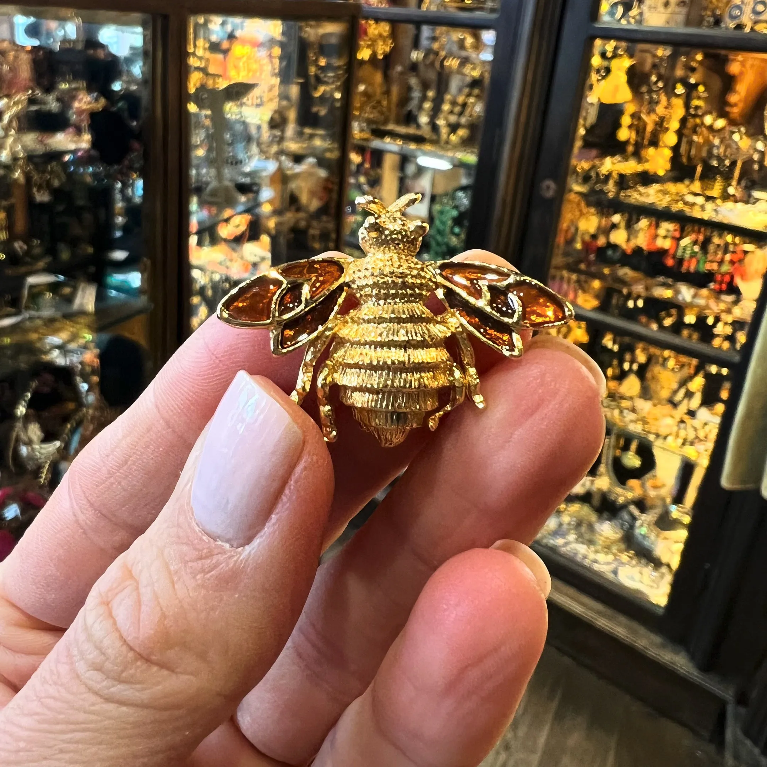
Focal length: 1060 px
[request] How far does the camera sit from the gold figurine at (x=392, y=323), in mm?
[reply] Maybe 116 mm.
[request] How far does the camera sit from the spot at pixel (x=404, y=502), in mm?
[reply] Maybe 125 mm.
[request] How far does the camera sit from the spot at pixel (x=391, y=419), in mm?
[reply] Maybe 114 mm.
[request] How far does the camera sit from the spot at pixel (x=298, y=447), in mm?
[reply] Maybe 103 mm.
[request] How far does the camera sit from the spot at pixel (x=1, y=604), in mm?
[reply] Maybe 135 mm.
